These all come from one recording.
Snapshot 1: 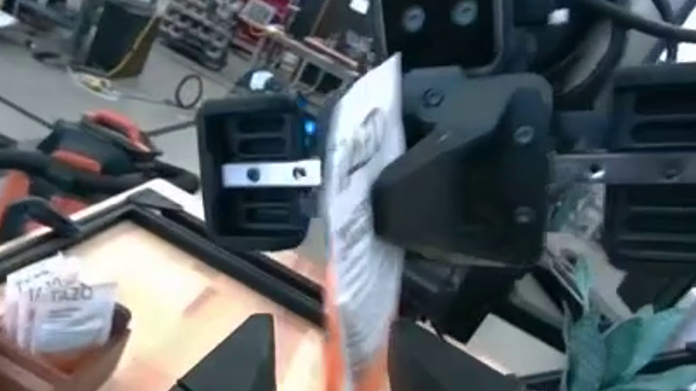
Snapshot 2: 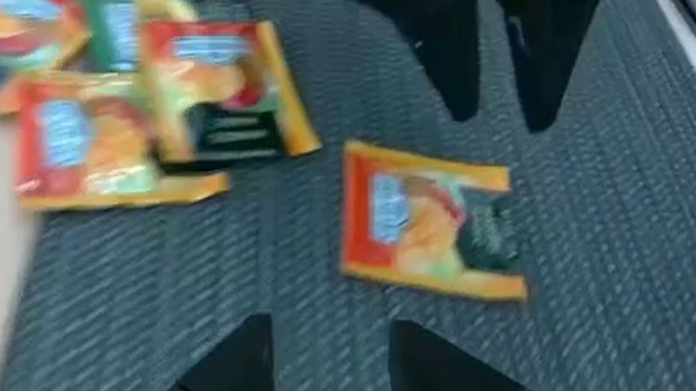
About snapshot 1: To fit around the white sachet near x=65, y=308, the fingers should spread 6cm.
